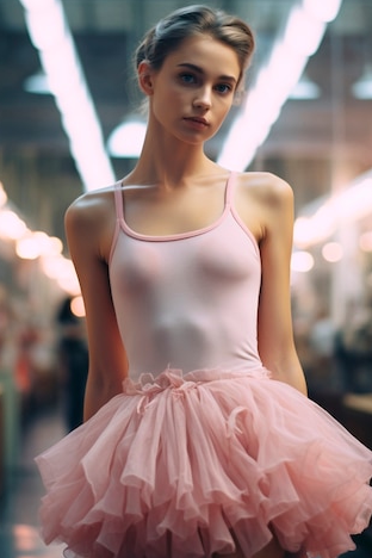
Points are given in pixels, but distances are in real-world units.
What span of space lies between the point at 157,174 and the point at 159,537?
614 millimetres

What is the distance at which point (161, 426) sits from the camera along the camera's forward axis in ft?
5.31

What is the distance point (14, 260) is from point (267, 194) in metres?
8.12

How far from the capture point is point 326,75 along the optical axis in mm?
8928

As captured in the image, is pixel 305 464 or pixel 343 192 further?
pixel 343 192

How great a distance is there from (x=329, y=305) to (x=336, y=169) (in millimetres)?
1123

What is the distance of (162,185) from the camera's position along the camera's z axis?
1824 millimetres

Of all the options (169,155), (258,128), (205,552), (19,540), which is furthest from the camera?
(258,128)

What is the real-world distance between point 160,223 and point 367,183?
735 centimetres

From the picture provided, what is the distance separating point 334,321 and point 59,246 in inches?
93.5

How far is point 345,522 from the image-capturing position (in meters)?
1.62

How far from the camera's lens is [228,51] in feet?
5.71

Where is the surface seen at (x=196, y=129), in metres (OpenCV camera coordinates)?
(0.02, -0.24, 1.74)

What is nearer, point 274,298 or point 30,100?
point 274,298

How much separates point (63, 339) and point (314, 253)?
2.11 m

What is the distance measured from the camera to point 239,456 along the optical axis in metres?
1.57

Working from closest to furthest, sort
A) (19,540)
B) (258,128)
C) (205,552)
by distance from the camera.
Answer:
(205,552) → (19,540) → (258,128)

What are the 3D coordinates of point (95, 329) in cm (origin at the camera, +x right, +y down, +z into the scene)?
(-15, 9, 185)

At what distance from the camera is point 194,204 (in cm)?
179

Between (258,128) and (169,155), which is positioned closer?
(169,155)

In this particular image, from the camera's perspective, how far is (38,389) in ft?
35.7

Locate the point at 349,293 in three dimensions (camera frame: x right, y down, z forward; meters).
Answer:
(1.32, 0.12, 8.77)

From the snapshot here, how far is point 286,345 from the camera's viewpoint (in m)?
1.82
